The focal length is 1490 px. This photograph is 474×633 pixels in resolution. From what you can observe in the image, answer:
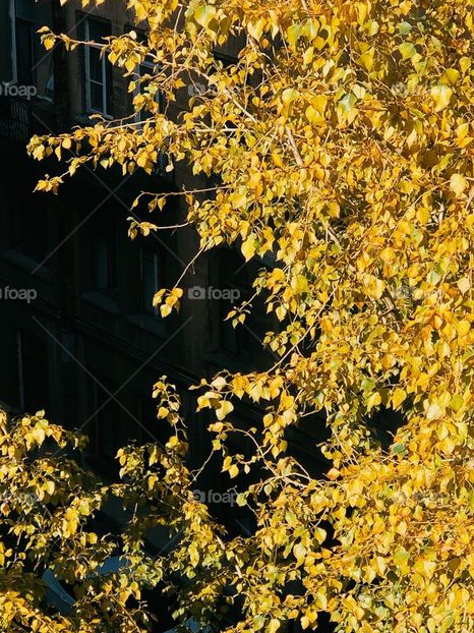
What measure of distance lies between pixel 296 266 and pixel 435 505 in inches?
64.1

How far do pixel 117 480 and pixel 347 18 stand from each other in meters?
16.1

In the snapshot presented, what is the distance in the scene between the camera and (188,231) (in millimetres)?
21002

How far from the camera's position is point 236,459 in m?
9.73

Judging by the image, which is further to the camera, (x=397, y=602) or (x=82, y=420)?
(x=82, y=420)

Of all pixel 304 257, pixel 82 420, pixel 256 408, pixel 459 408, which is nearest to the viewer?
pixel 459 408

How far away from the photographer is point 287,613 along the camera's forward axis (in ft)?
30.0

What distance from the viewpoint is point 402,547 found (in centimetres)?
759

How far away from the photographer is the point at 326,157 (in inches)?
331

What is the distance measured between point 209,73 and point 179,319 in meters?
12.3

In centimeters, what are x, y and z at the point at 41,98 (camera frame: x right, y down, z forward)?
(-312, -347, 2359)

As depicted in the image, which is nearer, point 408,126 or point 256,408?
point 408,126

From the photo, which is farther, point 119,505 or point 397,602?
point 119,505

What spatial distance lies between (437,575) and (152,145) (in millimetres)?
3327

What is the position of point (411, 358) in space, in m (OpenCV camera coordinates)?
(0.86, 0.21, 7.39)

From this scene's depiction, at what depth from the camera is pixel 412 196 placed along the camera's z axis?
823cm

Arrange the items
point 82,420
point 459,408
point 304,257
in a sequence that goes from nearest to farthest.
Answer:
point 459,408 < point 304,257 < point 82,420

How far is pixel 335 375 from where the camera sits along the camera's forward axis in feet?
29.7

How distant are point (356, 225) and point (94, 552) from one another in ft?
8.64

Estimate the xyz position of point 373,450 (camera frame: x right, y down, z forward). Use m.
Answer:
(0.83, 0.81, 9.15)

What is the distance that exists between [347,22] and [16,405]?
1847cm

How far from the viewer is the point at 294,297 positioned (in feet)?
30.3

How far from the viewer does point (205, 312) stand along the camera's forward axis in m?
21.3
